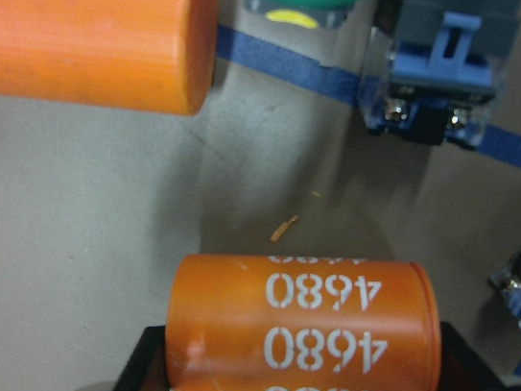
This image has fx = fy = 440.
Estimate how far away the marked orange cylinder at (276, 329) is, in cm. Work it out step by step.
True span: about 7.2 cm
Edge pixels: (167, 326), (438, 335)
Apparent span = sqrt((438 - 167)^2 + (335 - 326)^2) = 271 px
Distance = focal length * true span / apparent span = 440 * 7.2 / 271 = 11.7 cm
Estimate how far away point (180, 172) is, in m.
0.16
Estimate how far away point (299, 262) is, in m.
0.13
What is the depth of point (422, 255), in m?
0.16
